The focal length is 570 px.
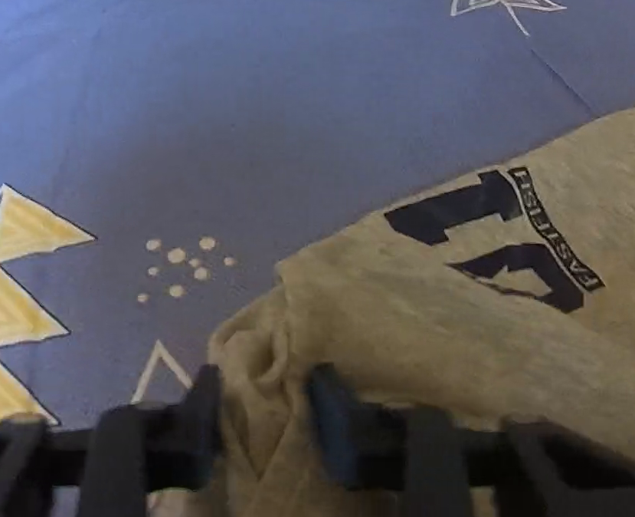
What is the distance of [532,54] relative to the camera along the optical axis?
0.928 feet

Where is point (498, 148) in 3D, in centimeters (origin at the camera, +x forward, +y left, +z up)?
(23.7, -7.9, 4.7)

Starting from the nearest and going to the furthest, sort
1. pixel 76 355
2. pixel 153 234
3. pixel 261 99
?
pixel 76 355
pixel 153 234
pixel 261 99

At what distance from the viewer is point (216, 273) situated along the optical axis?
0.21m

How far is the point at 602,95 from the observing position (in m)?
0.26

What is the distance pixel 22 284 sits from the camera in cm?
20.8

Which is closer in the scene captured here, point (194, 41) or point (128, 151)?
point (128, 151)

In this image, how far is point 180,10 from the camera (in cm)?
34.6

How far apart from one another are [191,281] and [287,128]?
90mm

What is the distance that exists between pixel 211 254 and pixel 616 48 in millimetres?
258

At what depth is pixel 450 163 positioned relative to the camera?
23.3 cm

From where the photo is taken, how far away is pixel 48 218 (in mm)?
230

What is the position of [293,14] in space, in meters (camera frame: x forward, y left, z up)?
(0.325, 0.013, 0.148)

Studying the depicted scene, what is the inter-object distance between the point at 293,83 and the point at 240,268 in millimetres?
117

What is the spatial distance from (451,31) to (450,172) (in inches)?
4.77

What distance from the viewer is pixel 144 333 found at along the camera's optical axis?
19.1 centimetres

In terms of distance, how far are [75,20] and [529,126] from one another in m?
0.31

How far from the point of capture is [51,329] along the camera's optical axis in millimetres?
194

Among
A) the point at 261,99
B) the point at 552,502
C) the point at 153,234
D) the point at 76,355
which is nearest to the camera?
the point at 552,502

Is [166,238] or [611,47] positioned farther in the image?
[611,47]

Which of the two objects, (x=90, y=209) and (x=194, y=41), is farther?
(x=194, y=41)

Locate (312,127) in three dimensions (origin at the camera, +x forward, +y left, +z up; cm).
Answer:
(25.5, 0.2, 5.9)

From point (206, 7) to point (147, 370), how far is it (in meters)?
0.26
